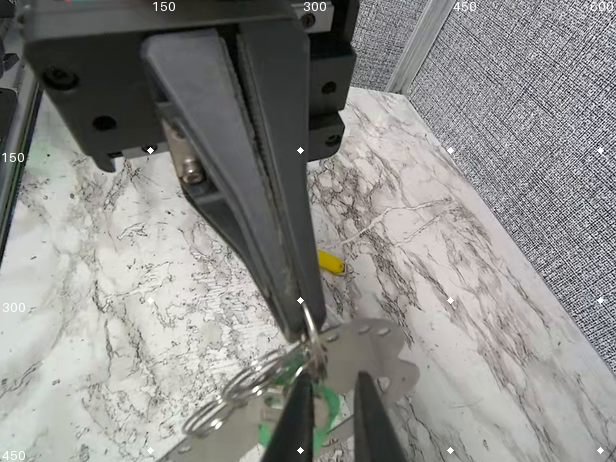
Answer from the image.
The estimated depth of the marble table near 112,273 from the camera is 0.36 metres.
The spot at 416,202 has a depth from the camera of 0.58 metres.
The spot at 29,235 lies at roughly 0.36 metres from the camera.
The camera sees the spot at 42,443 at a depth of 0.28 metres.
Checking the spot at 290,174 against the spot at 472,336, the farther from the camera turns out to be the spot at 472,336.
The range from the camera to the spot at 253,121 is 0.10 metres.
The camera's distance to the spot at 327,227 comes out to 0.48 metres.
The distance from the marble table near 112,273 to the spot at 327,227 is 0.25 metres.
